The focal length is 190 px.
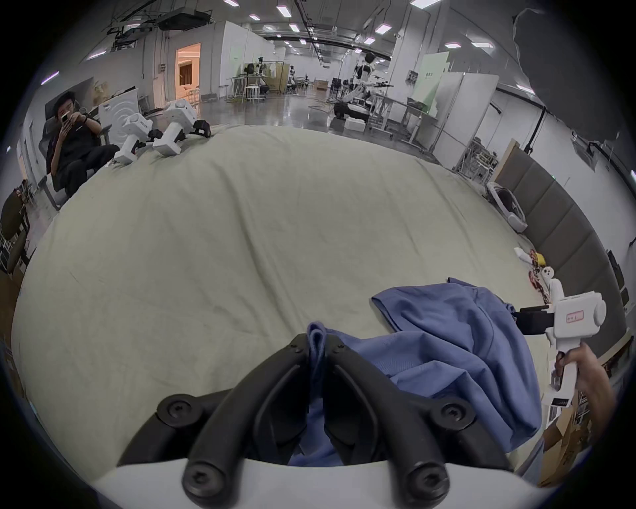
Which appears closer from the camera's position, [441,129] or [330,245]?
[330,245]

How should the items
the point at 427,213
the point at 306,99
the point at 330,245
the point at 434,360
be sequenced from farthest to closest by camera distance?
the point at 306,99 → the point at 427,213 → the point at 330,245 → the point at 434,360

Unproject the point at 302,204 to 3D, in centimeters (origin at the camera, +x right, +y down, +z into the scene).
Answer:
(-2.7, -9.0, 32.2)

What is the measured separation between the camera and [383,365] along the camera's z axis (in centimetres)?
16.0

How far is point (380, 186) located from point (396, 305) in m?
0.319

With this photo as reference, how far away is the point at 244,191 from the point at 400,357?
1.158 ft

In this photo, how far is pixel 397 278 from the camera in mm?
256

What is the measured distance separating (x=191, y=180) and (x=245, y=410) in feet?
1.405

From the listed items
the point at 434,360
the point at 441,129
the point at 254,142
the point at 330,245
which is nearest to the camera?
the point at 434,360

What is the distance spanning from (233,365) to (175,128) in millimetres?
673

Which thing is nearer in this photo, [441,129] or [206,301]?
[206,301]

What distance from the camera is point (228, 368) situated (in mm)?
148

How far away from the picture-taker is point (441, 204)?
447 millimetres

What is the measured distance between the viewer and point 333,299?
0.219 metres

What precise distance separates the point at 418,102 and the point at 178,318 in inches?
157.76

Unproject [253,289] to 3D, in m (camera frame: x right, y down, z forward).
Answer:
(-0.074, 0.039, 0.207)

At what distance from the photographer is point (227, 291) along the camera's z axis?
199mm

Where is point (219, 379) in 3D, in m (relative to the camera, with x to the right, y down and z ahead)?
(-0.095, 0.120, 0.139)

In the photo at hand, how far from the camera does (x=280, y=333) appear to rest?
0.600ft

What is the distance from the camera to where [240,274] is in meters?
0.216

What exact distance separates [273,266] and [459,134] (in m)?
3.157

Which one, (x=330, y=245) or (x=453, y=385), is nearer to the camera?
(x=453, y=385)

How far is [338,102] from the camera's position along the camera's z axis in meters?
2.858
